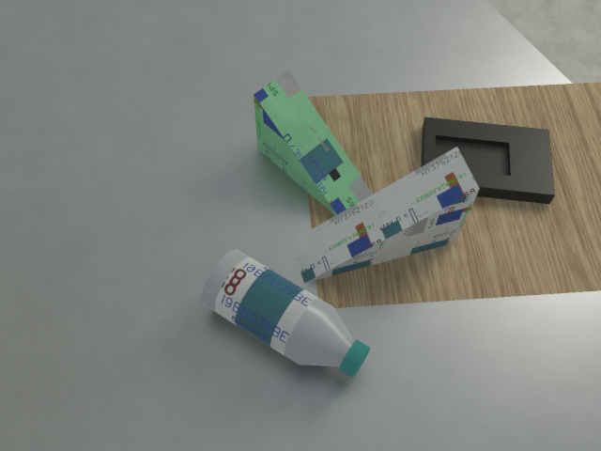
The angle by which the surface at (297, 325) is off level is 22 deg.
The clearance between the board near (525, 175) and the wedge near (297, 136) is 4.9 centimeters.
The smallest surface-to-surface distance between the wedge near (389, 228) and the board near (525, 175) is 1.4 centimeters.
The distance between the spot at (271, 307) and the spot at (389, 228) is 13.3 centimeters.
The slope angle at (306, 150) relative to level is 34 deg.
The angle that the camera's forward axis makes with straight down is 31 deg.
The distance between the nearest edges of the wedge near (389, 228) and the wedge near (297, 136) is 0.8 centimeters.
